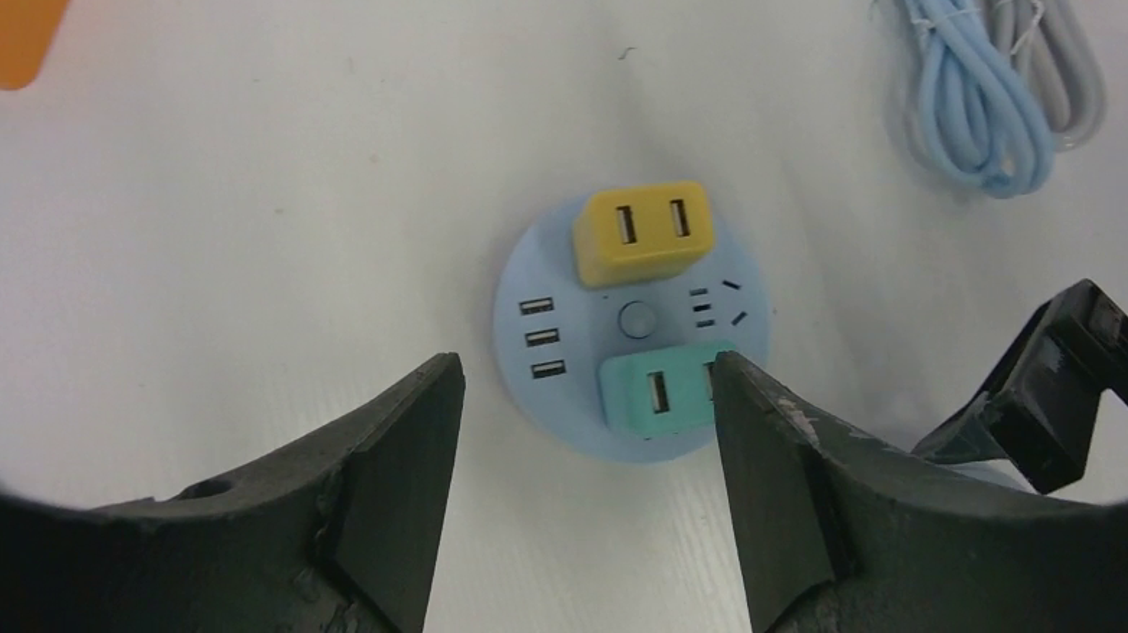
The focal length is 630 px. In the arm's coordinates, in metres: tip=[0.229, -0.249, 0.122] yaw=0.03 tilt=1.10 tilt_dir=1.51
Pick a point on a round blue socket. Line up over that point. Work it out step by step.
Round blue socket: pixel (566, 326)
Spot straight below the gripper: (544, 389)
Error right in the image ~ 0.008 m
Error up in the image ~ 0.025 m
Image right, in the arm's axes = (cos(yaw), sin(yaw)) = (cos(0.03), sin(0.03)) = (1.000, 0.030)
Image up, in the arm's axes = (-sin(yaw), cos(yaw)) = (-0.030, 1.000)
Move = error right * image right + error up * image up = 0.008 * (1.000, 0.030) + 0.025 * (-0.030, 1.000) = (0.007, 0.025) m
Target = tip + move = (0.229, -0.249) + (0.007, 0.025) = (0.236, -0.224) m
Length of the move = sqrt(0.007**2 + 0.025**2) = 0.026 m
Already lined up (within 0.02 m)? 0.026 >= 0.02, so no
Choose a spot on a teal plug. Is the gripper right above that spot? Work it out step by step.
Teal plug: pixel (655, 384)
Spot straight below the gripper: (544, 389)
Error right in the image ~ 0.029 m
Error up in the image ~ -0.001 m
Image right, in the arm's axes = (cos(yaw), sin(yaw)) = (cos(0.03), sin(0.03)) = (1.000, 0.030)
Image up, in the arm's axes = (-sin(yaw), cos(yaw)) = (-0.030, 1.000)
Move = error right * image right + error up * image up = 0.029 * (1.000, 0.030) + (-0.001) * (-0.030, 1.000) = (0.029, 0.000) m
Target = tip + move = (0.229, -0.249) + (0.029, 0.000) = (0.258, -0.249) m
Length of the move = sqrt(0.029**2 + 0.000**2) = 0.029 m
Lined up (within 0.02 m)? 0.029 >= 0.02, so no
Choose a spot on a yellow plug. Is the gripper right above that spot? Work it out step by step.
Yellow plug: pixel (642, 225)
Spot straight below the gripper: (544, 389)
Error right in the image ~ 0.024 m
Error up in the image ~ 0.048 m
Image right, in the arm's axes = (cos(yaw), sin(yaw)) = (cos(0.03), sin(0.03)) = (1.000, 0.030)
Image up, in the arm's axes = (-sin(yaw), cos(yaw)) = (-0.030, 1.000)
Move = error right * image right + error up * image up = 0.024 * (1.000, 0.030) + 0.048 * (-0.030, 1.000) = (0.023, 0.049) m
Target = tip + move = (0.229, -0.249) + (0.023, 0.049) = (0.252, -0.200) m
Length of the move = sqrt(0.023**2 + 0.049**2) = 0.054 m
Lined up (within 0.02 m)? 0.054 >= 0.02, so no
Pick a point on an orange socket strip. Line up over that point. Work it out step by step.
Orange socket strip: pixel (35, 5)
Spot straight below the gripper: (544, 389)
Error right in the image ~ -0.197 m
Error up in the image ~ 0.145 m
Image right, in the arm's axes = (cos(yaw), sin(yaw)) = (cos(0.03), sin(0.03)) = (1.000, 0.030)
Image up, in the arm's axes = (-sin(yaw), cos(yaw)) = (-0.030, 1.000)
Move = error right * image right + error up * image up = -0.197 * (1.000, 0.030) + 0.145 * (-0.030, 1.000) = (-0.201, 0.139) m
Target = tip + move = (0.229, -0.249) + (-0.201, 0.139) = (0.028, -0.110) m
Length of the move = sqrt((-0.201)**2 + 0.139**2) = 0.244 m
Already lined up (within 0.02 m)? 0.244 >= 0.02, so no
